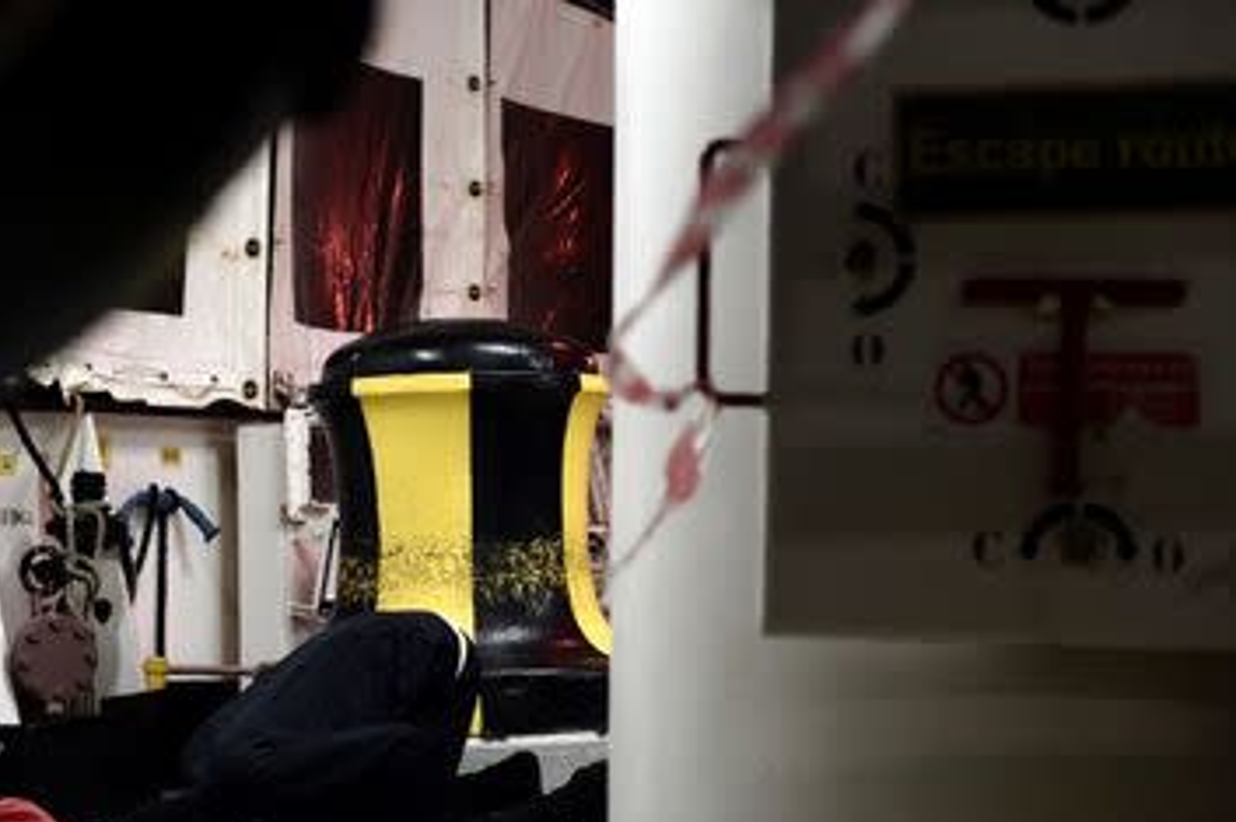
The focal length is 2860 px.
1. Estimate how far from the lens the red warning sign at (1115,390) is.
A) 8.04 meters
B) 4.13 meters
B
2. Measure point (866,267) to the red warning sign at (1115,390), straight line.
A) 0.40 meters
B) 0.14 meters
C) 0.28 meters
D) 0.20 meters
A
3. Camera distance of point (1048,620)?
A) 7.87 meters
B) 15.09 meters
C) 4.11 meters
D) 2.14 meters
C
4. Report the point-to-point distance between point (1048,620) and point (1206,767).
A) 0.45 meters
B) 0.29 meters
A
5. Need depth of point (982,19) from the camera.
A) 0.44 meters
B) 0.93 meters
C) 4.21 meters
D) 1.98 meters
C
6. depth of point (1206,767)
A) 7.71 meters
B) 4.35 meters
B
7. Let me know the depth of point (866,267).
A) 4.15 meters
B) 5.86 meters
A
